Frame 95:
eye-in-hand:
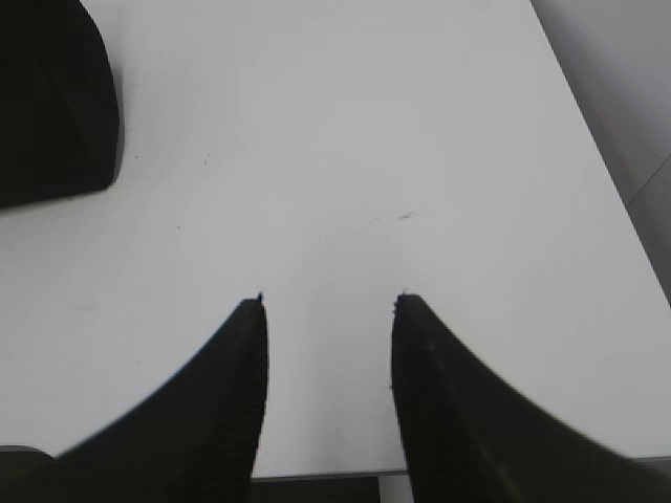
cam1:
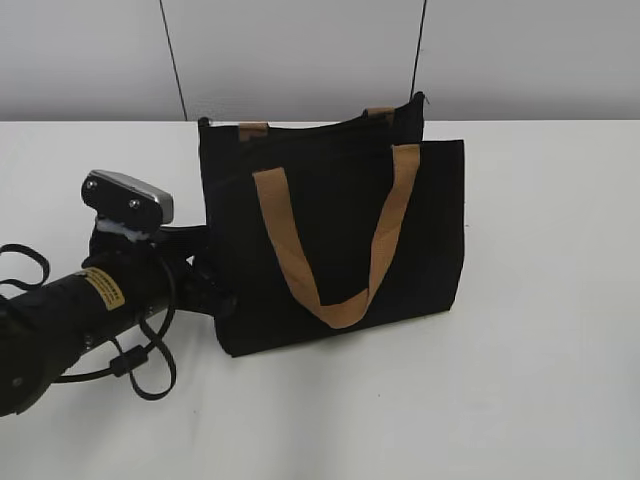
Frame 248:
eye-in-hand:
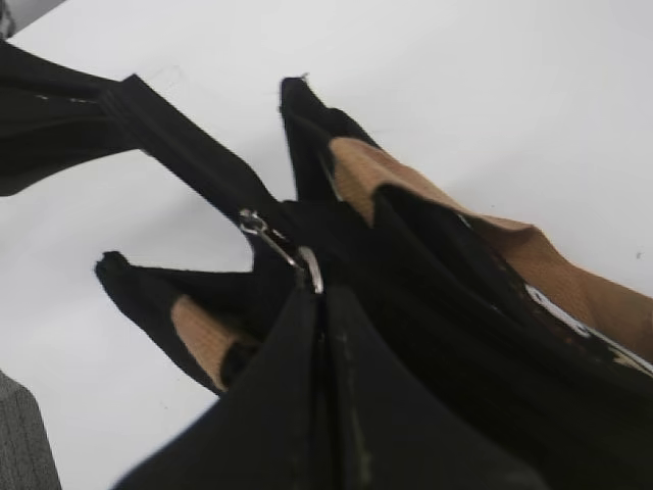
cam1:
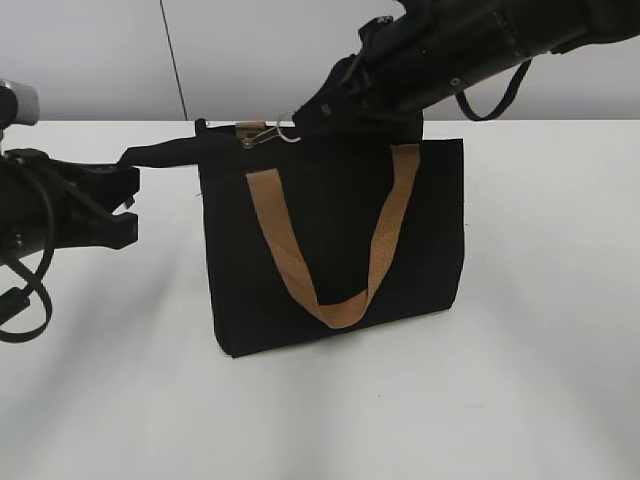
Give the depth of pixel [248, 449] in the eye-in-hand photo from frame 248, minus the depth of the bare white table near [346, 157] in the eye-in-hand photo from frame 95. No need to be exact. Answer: -371mm.
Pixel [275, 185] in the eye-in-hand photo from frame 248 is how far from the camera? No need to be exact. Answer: 389mm.
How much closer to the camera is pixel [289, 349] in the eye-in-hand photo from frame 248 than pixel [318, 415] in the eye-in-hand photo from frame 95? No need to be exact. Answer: 227mm.
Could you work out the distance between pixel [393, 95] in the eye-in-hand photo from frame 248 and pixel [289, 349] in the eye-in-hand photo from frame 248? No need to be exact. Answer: 334mm.
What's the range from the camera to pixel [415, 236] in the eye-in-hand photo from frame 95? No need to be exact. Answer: 391mm.
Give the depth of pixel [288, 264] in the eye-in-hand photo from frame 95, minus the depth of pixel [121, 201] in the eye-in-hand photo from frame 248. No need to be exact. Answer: -59mm.
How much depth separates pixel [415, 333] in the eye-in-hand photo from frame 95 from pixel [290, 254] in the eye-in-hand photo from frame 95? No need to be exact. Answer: 279mm.
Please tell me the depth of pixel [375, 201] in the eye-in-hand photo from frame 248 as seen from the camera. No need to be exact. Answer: 160mm.
